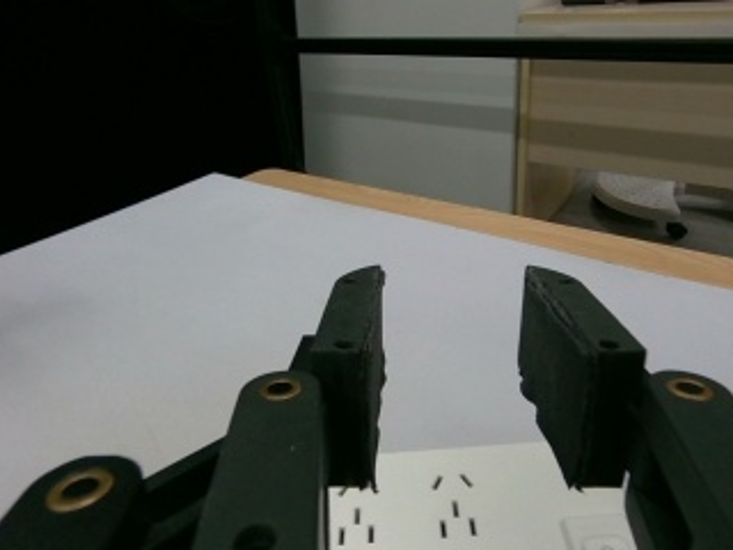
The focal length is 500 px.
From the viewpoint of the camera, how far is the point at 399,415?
11.85 inches

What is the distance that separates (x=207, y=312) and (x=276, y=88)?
128.0 cm

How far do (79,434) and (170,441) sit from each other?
0.061 metres

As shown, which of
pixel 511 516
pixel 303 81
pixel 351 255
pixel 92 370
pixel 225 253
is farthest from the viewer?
pixel 303 81

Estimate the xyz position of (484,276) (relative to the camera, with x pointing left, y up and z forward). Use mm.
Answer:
(-104, -1, 430)

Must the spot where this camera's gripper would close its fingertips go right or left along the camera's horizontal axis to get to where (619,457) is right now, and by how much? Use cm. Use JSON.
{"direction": "right", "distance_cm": 2.1}

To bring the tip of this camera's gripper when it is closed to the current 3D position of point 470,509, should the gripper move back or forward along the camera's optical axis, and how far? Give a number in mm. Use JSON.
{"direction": "forward", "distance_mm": 106}

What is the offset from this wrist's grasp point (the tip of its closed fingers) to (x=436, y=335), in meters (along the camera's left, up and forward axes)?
(-0.033, -0.038, 0.253)

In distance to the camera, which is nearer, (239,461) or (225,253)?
(239,461)

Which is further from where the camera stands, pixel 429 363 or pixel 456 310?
pixel 456 310

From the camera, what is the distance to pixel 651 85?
1255mm

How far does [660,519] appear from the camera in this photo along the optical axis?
63 mm

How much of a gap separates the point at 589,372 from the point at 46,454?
33.6cm

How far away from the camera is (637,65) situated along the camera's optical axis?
1253 millimetres

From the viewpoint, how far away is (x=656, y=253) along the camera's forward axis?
1.488 ft

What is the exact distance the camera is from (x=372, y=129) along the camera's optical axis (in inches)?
69.63

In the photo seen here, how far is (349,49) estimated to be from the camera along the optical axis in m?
1.366

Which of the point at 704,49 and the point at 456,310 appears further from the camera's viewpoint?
the point at 704,49

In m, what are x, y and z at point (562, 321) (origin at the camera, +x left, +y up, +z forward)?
(-0.033, -0.008, 0.082)

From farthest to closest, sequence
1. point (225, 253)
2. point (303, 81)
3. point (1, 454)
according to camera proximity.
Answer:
1. point (303, 81)
2. point (225, 253)
3. point (1, 454)

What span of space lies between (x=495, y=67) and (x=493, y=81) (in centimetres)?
3.9

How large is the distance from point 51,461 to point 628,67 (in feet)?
4.808

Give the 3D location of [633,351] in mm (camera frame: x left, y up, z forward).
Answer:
(-39, -11, 69)

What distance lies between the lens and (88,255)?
54.4 centimetres

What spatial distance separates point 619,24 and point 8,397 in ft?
4.587

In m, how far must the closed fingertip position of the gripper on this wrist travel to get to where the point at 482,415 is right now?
0.204

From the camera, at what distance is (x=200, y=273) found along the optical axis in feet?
1.594
